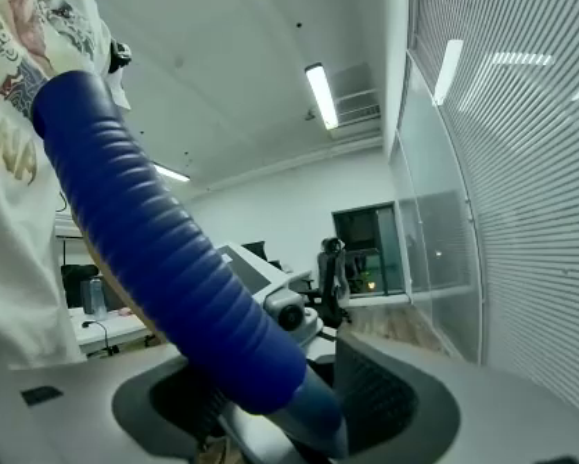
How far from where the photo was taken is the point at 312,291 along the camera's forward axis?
3.047 meters

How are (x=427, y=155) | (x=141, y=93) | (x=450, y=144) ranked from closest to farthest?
(x=450, y=144)
(x=427, y=155)
(x=141, y=93)

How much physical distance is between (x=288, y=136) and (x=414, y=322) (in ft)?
14.691

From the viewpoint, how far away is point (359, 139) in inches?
158.01

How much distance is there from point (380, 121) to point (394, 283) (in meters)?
3.402

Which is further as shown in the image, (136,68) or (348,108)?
(348,108)

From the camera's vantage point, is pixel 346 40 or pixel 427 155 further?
pixel 346 40

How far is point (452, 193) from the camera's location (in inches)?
53.44

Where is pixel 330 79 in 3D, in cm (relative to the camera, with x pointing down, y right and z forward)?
(-268.3, 73.9, 318.2)

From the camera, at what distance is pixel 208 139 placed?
13.932ft

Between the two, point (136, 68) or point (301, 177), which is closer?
point (136, 68)

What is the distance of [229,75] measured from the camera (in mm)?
2772

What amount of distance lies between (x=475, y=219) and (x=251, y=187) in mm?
4734

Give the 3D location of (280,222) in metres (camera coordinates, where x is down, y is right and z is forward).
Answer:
(-0.228, -0.210, 4.906)

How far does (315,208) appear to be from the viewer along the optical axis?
4.665m

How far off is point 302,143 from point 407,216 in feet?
9.258

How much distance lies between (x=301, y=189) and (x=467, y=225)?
12.545ft

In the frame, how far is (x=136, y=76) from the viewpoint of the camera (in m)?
2.246

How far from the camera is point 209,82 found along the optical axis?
2.814m

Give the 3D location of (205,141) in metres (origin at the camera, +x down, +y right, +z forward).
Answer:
(-2.043, -1.886, 4.307)

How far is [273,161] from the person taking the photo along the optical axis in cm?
487.0

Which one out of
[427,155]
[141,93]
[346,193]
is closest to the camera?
[427,155]

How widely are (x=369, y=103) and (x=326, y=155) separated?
139.0 cm
